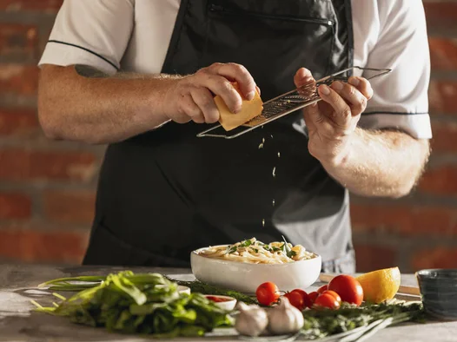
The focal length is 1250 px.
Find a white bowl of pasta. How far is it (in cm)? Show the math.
Pixel: (256, 266)
Opposite edges: (190, 262), (321, 266)
Span in pixels = sqrt((321 - 190)^2 + (266 - 262)^2) = 131 px
Physical span ≈ 16.5 cm
Distance = focal length * physical span / span in pixels = 1250 * 16.5 / 131 = 157.4 cm
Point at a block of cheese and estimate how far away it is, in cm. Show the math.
Pixel: (240, 116)
Opposite edges: (219, 117), (261, 102)
Span in pixels = sqrt((261 - 219)^2 + (117 - 102)^2) = 45 px
Physical span ≈ 5.8 cm
Distance = focal length * physical span / span in pixels = 1250 * 5.8 / 45 = 161.1 cm
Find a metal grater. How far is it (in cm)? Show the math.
Pixel: (286, 104)
Opposite edges: (197, 135), (390, 69)
Span in pixels = sqrt((390 - 197)^2 + (135 - 69)^2) = 204 px
Physical span ≈ 27.0 cm
Distance = focal length * physical span / span in pixels = 1250 * 27.0 / 204 = 165.4 cm
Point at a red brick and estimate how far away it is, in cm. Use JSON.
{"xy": [407, 220], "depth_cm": 228.2}
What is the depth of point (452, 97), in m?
2.260
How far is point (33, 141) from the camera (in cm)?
229.4
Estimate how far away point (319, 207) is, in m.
1.924
